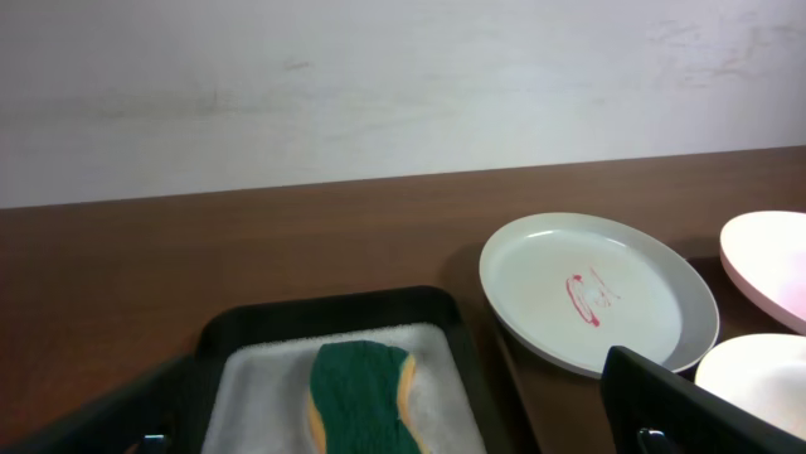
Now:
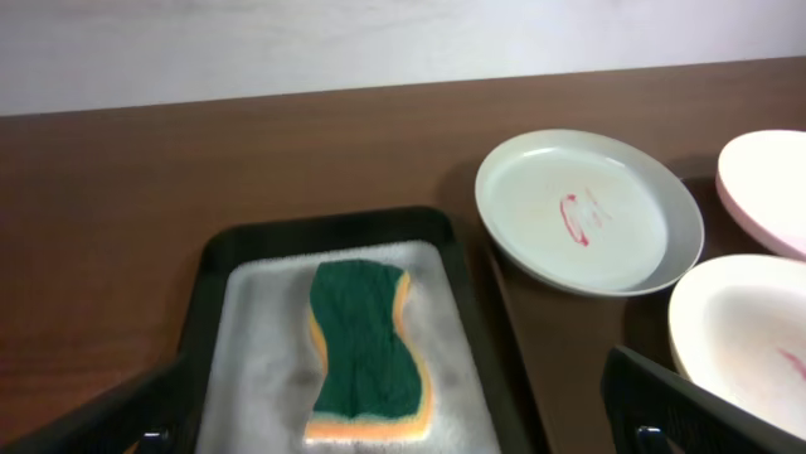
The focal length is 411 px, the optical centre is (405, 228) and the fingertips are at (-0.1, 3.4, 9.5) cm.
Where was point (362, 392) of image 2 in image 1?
out of view
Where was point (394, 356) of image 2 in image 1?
[399, 446]
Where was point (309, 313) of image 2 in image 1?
[308, 399]
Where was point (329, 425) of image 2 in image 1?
out of view
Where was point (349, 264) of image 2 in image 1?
[352, 345]
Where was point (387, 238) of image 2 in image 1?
[391, 321]
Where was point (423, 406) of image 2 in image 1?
out of view
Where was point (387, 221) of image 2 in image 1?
[391, 303]
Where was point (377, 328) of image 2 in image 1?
[380, 415]
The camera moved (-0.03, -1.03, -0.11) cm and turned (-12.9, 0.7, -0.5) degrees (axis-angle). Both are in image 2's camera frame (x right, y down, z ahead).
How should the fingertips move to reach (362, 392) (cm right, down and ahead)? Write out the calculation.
Same point in image 1: out of view, so can't triangulate
Estimated depth ≈ 23.3 cm
Right of the camera = (x - centre x) × depth / focal length = (362 - 405) × 23.3 / 411 = -2.4 cm
Down from the camera = (y - centre y) × depth / focal length = (392 - 228) × 23.3 / 411 = 9.3 cm
Offset = (right, down, depth) - fingertips = (-2.4, 9.3, 23.3) - (-0.1, 3.4, 9.5) = (-2.3, 5.9, 13.8) cm
If I closed now, would that point be between the fingertips? no
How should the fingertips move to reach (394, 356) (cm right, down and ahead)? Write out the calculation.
Same point in image 1: (399, 446)
Lens distortion: small, but the shift is too small to rely on once the turn is undone
Estimated depth ≈ 24.8 cm
Right of the camera = (x - centre x) × depth / focal length = (394 - 405) × 24.8 / 411 = -0.7 cm
Down from the camera = (y - centre y) × depth / focal length = (356 - 228) × 24.8 / 411 = 7.7 cm
Offset = (right, down, depth) - fingertips = (-0.7, 7.7, 24.8) - (-0.1, 3.4, 9.5) = (-0.6, 4.3, 15.3) cm
If I closed now, would that point be between the fingertips? no
